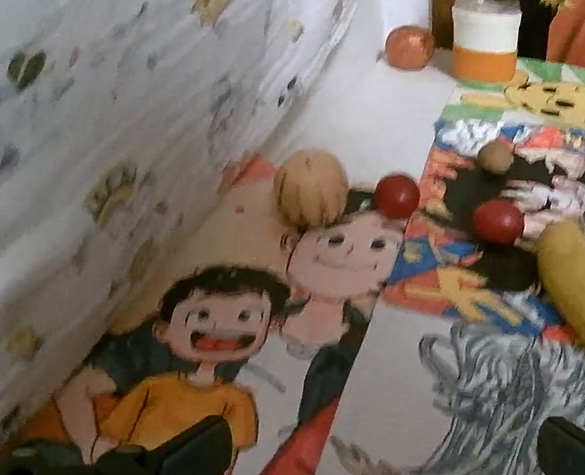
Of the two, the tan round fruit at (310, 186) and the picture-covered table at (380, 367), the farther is the tan round fruit.
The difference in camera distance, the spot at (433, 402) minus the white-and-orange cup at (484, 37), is -30.6 centimetres.
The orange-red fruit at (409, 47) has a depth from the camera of 57.8 centimetres.
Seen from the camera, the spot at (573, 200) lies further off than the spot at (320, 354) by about 8.4 centimetres.
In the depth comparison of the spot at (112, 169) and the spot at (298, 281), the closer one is the spot at (112, 169).
